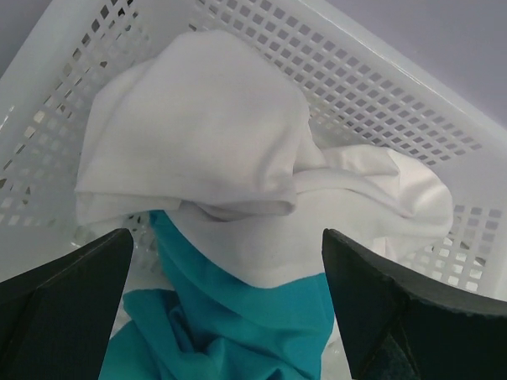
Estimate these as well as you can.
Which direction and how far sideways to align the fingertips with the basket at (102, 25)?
left: 7.9 centimetres
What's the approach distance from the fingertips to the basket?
12.7 centimetres
